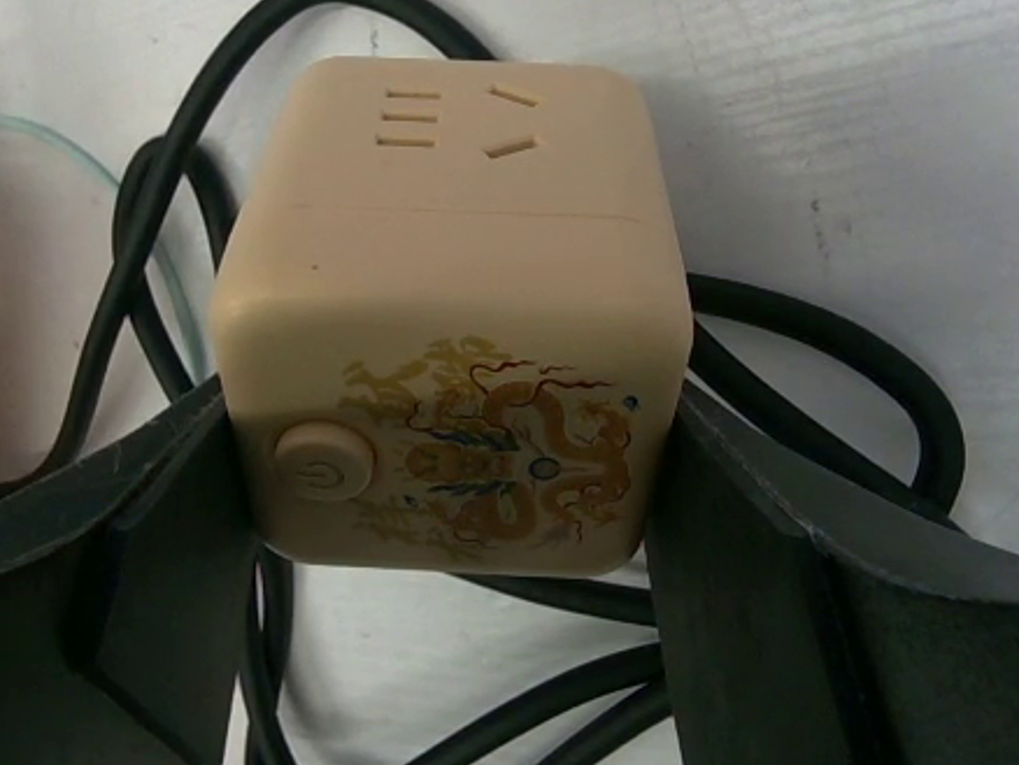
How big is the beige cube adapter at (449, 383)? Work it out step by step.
Physical span: about 7.6 cm
Edge pixels: (443, 568), (460, 64)
Span in pixels = sqrt((460 - 443)^2 + (568 - 64)^2) = 504 px
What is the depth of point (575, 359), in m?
0.106
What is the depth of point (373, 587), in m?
0.220
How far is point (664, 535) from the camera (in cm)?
12.7
